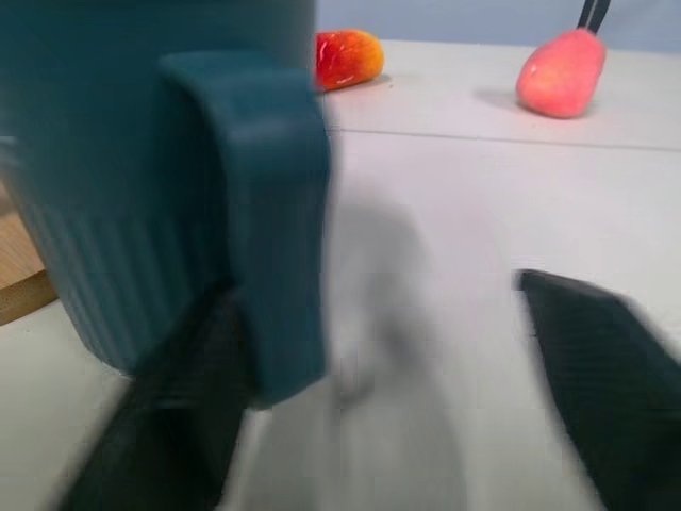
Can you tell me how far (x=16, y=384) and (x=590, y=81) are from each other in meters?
0.38

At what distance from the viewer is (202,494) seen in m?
0.07

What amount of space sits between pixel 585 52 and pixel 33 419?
0.38 meters

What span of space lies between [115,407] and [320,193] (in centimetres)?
4.4

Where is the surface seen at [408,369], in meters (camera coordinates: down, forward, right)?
(0.035, 0.128, 0.022)

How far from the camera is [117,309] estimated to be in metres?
0.10

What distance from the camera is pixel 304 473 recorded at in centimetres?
9.9

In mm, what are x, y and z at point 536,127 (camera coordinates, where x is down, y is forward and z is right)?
(-96, 312, 151)

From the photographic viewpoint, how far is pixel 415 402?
0.12 meters

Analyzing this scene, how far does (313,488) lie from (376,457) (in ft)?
0.06

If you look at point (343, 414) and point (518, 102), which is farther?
point (518, 102)

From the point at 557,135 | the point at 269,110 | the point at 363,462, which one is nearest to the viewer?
the point at 269,110

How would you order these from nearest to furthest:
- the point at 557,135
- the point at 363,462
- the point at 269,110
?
1. the point at 269,110
2. the point at 363,462
3. the point at 557,135

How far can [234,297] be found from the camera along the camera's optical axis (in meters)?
0.08

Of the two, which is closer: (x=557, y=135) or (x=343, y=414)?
(x=343, y=414)

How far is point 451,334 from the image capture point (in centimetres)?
13.9

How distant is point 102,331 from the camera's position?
0.357ft

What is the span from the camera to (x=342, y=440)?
10.7 cm

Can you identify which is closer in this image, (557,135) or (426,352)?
(426,352)

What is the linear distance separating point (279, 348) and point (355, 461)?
0.04m

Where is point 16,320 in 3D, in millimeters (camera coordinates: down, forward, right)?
(22, 138, -106)

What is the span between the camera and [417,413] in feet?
0.38
